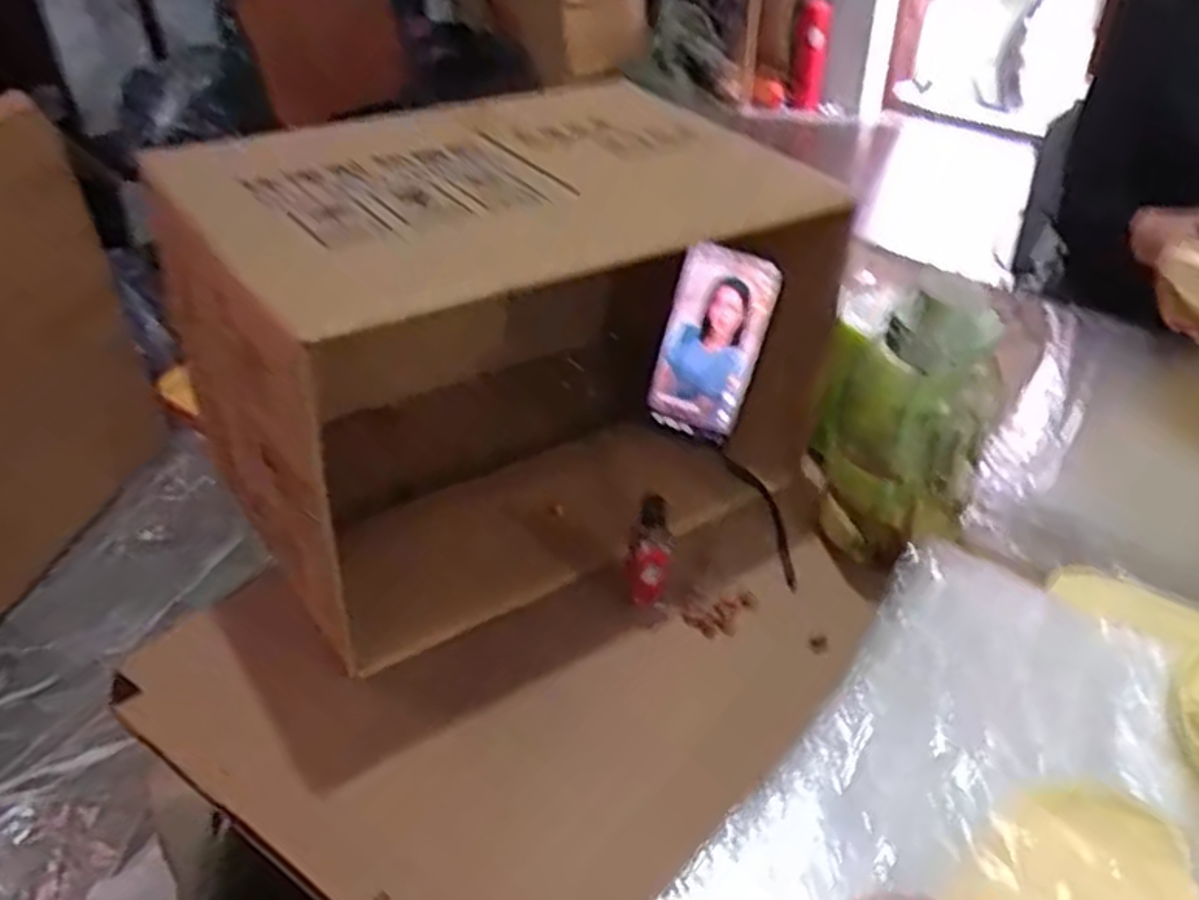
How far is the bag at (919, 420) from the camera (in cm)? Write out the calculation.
Edges: (942, 275), (873, 566)
Real span ≈ 21.5 cm
Apparent span = √((942 - 873)² + (566 - 275)²) = 299 px
Focal length ≈ 940 px
Depth = focal length · real span / apparent span = 940 · 21.5 / 299 = 67.6 cm
